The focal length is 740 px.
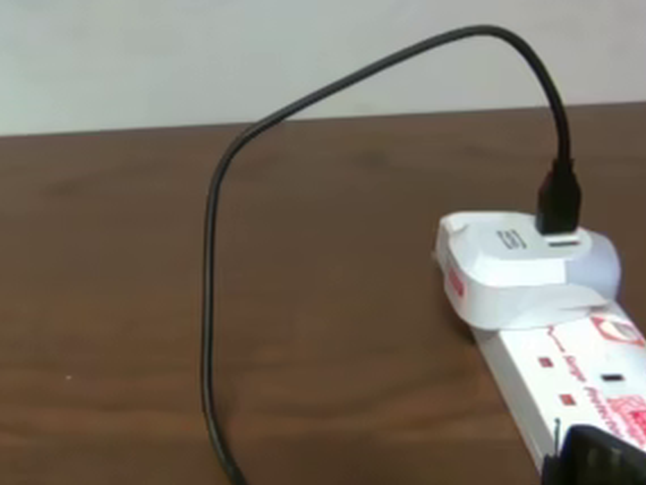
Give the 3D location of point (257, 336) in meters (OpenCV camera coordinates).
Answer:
(-0.034, 0.047, 0.373)

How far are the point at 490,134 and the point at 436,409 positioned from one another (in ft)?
0.956

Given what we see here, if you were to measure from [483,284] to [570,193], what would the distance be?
0.187ft

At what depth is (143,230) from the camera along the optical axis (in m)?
0.457

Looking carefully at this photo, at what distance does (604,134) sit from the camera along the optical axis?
59.6 cm

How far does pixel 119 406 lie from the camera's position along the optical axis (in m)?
0.327

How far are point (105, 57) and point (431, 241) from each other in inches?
11.90

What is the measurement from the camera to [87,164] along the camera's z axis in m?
0.537

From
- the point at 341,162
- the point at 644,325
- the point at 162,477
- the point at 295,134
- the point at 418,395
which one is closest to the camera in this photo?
the point at 162,477

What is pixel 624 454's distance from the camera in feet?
0.299

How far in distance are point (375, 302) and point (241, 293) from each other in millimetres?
71

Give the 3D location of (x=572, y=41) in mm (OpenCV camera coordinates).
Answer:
(188, -157, 622)

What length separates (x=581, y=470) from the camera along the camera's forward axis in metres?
0.094

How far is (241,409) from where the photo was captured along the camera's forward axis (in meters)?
0.330

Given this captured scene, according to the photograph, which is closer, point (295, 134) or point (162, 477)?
point (162, 477)

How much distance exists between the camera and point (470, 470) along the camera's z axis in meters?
0.309

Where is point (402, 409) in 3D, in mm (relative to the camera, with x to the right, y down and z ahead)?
(32, 72, 335)

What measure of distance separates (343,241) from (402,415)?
0.464ft

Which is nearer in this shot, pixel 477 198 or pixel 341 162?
pixel 477 198

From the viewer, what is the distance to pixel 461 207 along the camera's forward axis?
483 mm

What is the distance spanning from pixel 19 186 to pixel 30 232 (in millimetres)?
69

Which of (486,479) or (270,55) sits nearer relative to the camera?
(486,479)

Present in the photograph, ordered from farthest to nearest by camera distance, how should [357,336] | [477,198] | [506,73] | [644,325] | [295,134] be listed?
[506,73]
[295,134]
[477,198]
[644,325]
[357,336]
